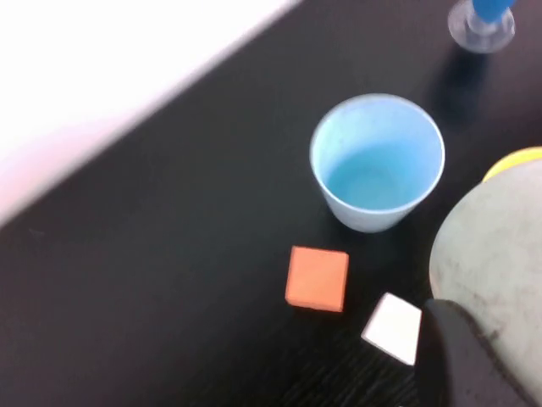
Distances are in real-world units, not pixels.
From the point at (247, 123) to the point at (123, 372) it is 214 mm.
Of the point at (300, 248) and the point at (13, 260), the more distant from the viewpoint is the point at (13, 260).
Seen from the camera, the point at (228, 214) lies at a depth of 400 mm.
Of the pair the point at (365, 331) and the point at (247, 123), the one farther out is the point at (247, 123).
